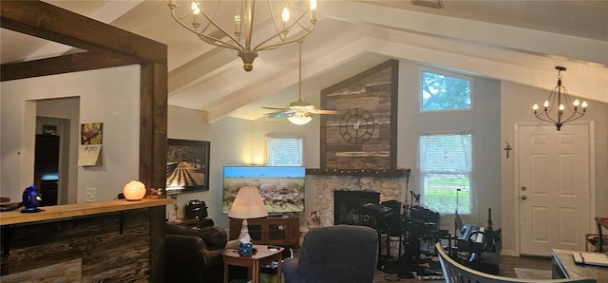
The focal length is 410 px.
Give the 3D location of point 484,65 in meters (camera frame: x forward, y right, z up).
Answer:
(5.62, 2.47, 1.05)

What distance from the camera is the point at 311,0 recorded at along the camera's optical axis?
2.43 m

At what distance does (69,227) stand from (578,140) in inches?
257

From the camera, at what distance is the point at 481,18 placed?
3957 millimetres

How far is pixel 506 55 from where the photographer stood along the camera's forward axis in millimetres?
5164

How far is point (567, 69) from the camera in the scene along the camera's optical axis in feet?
16.4

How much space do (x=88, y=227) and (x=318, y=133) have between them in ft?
17.8

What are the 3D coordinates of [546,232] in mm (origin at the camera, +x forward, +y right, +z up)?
(6203, 3684, -1377)

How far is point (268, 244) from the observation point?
7129 mm

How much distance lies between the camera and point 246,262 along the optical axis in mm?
3746

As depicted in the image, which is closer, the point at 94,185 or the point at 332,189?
the point at 94,185

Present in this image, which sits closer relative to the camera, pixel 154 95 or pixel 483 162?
pixel 154 95

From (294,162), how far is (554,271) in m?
6.10

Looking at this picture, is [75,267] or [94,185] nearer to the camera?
[75,267]

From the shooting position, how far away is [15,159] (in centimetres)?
423

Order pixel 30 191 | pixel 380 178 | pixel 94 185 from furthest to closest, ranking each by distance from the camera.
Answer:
pixel 380 178, pixel 94 185, pixel 30 191

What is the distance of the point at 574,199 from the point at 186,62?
19.1 ft

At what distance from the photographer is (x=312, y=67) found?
639 cm

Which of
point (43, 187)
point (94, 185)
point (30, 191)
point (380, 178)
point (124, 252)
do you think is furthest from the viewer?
point (380, 178)

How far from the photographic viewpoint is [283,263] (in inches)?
151

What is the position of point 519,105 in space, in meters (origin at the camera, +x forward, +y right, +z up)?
(6.37, 3.35, 0.56)

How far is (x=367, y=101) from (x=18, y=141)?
532 centimetres

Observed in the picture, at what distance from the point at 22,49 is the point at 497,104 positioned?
6.37 m
